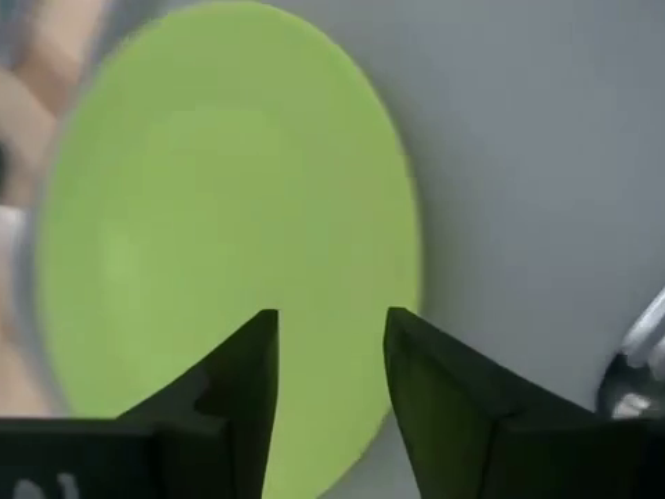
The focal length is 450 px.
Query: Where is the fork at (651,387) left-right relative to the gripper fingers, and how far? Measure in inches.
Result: right: 4.0 in
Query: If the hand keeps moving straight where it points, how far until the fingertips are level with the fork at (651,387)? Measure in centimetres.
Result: roughly 1.8 cm
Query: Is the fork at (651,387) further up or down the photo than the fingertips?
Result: down
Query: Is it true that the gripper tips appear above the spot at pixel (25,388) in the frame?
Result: yes
